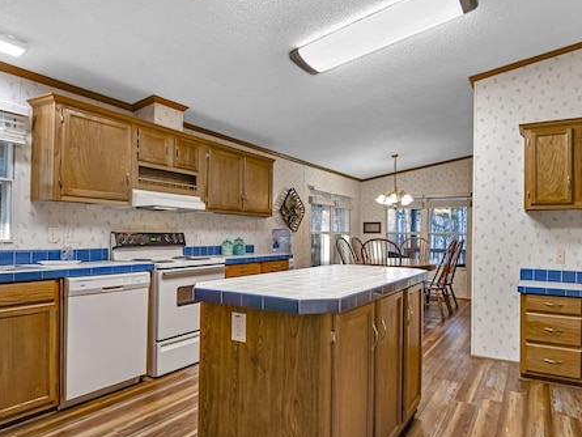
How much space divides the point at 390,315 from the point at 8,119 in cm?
295

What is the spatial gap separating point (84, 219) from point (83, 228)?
8 cm

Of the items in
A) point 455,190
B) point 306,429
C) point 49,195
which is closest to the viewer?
point 306,429

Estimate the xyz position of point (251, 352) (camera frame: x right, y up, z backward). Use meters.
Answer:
(-0.16, -0.54, -1.55)

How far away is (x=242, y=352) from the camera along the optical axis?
1.58 meters

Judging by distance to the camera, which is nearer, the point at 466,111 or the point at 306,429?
the point at 306,429

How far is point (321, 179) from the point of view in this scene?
22.5ft

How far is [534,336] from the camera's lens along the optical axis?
3.02m

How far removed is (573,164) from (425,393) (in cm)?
221

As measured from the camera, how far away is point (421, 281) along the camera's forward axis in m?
2.43

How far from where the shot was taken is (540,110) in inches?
135

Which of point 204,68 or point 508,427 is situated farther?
point 204,68

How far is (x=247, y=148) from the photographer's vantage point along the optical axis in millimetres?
5281

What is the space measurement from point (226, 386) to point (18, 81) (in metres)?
2.82

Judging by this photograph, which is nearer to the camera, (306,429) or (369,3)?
(306,429)

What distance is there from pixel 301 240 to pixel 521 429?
435 centimetres

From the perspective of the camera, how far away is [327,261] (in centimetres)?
718

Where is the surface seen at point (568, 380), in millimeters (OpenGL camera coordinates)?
(2197, -1280, -2916)

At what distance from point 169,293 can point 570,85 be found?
154 inches

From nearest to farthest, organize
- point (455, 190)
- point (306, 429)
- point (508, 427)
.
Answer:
point (306, 429)
point (508, 427)
point (455, 190)

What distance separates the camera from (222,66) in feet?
10.7

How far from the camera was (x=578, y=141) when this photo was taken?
10.0 ft

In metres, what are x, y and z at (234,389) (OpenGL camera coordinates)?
(-0.23, -0.71, -1.59)
